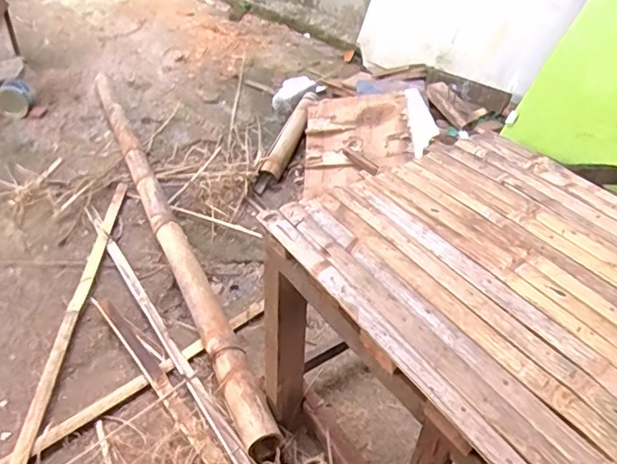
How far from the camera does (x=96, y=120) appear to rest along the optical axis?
1.883 meters

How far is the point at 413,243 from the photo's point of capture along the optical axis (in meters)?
0.674

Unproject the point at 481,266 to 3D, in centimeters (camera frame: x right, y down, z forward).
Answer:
(20.9, 4.2, 64.3)

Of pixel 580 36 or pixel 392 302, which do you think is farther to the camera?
pixel 580 36

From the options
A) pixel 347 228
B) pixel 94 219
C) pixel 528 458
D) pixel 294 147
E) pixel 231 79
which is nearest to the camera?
pixel 528 458

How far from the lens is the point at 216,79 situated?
2.138 m

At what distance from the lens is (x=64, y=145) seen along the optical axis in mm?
1741

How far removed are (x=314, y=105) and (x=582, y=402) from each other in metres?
1.465

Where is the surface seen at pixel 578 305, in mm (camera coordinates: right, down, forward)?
(304, 82, 599)

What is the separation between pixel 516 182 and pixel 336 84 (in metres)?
1.417

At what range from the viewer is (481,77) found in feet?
6.190

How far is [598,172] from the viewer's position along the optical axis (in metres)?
1.319

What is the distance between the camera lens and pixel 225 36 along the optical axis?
249.6 centimetres

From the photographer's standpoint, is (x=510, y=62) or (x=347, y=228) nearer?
(x=347, y=228)

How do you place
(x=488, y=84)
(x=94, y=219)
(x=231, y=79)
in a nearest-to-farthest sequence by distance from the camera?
1. (x=94, y=219)
2. (x=488, y=84)
3. (x=231, y=79)

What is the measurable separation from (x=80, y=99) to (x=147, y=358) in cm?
136.2

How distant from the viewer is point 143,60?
2.265 metres

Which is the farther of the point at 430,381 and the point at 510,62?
the point at 510,62

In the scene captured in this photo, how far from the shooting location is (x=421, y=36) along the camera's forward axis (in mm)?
2084

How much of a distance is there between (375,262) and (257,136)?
110.1 cm

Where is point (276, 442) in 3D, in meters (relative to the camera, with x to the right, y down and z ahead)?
(-0.053, 0.355, 0.888)

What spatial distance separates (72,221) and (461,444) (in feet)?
3.925

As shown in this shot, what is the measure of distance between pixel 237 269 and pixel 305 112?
0.724m
